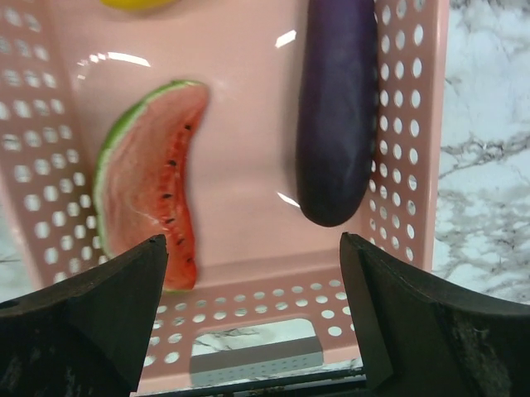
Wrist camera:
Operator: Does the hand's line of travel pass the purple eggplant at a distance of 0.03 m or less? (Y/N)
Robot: N
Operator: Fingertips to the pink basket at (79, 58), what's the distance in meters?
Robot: 0.164 m
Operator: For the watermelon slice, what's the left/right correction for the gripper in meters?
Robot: Left 0.074 m
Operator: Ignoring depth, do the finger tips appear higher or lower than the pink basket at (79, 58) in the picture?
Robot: Lower
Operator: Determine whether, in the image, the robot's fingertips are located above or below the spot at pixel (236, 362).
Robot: Above
